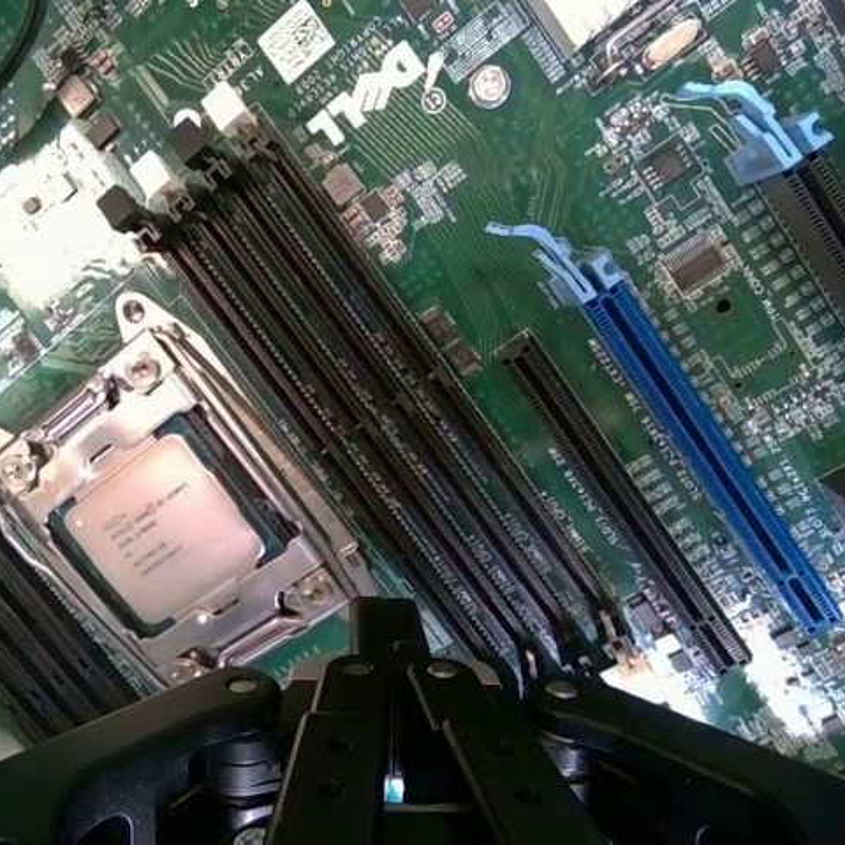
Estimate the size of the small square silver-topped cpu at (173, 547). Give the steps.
Real span ≈ 3.9 cm
Edge pixels: (118, 470), (207, 594)
Apparent span = √((207 − 118)² + (594 − 470)²) = 153 px
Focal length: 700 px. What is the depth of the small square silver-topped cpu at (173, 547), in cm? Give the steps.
Depth = focal length × real span / apparent span = 700 × 3.9 / 153 = 17.8 cm
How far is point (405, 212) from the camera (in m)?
0.152
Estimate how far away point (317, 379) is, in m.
0.160
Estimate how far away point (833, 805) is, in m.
0.075
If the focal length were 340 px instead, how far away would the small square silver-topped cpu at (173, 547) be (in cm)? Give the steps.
Depth = focal length × real span / apparent span = 340 × 3.9 / 153 = 8.7 cm
